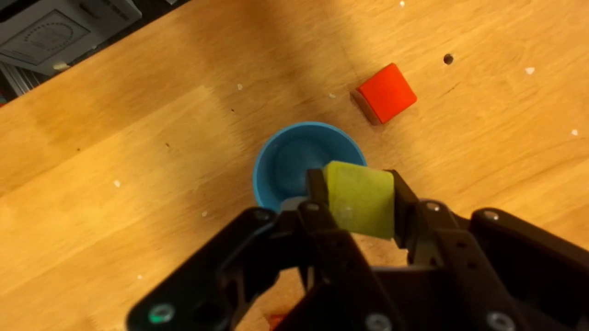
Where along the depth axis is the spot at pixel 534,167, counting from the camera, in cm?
33 centimetres
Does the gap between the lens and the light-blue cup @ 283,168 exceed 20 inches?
nope
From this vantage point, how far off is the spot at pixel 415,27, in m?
0.33 metres
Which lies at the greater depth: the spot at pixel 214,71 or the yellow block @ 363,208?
the spot at pixel 214,71
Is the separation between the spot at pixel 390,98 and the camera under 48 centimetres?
yep
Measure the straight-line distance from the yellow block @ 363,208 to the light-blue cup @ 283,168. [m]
0.17 metres
